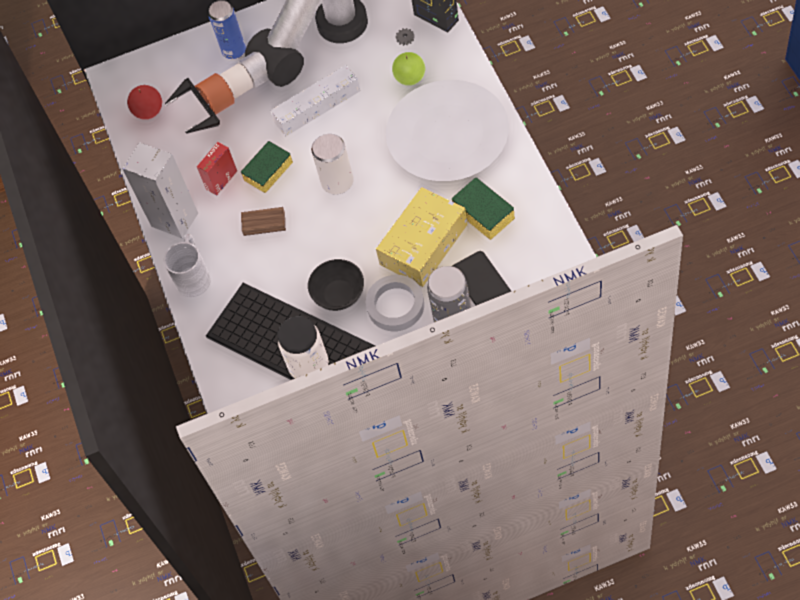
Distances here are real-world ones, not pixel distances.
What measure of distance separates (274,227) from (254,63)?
348mm

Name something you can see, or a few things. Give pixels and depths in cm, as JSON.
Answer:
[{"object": "sponge", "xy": [484, 208], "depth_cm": 276.4}, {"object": "box", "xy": [217, 168], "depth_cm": 285.0}]

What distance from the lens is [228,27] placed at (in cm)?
297.1

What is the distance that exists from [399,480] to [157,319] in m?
1.503

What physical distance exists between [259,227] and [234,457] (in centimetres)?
71.1

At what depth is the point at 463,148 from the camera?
288.0 centimetres

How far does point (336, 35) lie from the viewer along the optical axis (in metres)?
3.022

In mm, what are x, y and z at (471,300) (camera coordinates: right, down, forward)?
(134, 1, 2717)

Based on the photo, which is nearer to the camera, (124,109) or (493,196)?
(493,196)

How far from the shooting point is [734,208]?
12.548 ft

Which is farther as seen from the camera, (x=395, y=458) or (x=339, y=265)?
(x=339, y=265)

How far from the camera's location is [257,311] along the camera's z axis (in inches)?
107.84

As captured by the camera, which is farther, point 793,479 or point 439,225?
point 793,479

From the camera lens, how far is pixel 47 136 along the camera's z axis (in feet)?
9.905

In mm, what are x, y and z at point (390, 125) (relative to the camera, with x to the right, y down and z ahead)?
(-19, -351, 2913)

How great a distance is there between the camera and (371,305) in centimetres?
270.9

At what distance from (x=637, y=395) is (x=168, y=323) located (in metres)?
1.622

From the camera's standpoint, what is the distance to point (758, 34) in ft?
13.412
